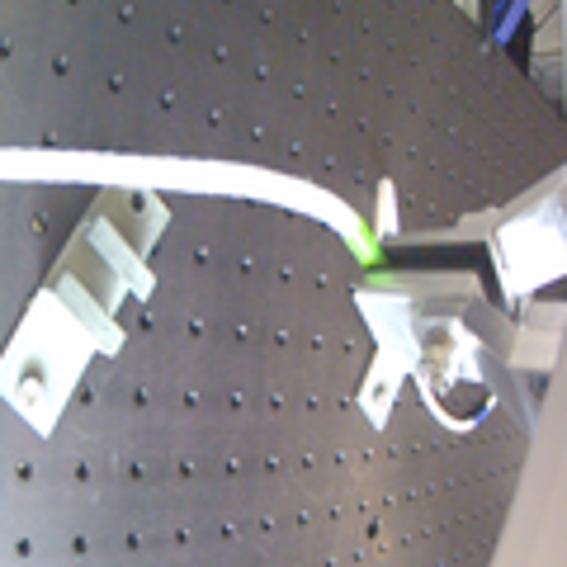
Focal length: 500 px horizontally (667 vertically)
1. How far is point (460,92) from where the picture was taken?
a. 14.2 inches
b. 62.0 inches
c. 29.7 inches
a
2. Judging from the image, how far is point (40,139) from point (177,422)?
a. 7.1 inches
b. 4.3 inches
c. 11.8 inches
b
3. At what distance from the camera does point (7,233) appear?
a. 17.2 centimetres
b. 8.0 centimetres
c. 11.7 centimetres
a
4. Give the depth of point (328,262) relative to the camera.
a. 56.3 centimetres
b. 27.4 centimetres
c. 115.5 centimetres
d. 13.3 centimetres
b
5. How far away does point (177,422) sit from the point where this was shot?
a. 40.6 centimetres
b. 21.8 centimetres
b
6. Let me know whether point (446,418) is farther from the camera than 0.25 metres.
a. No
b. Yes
b
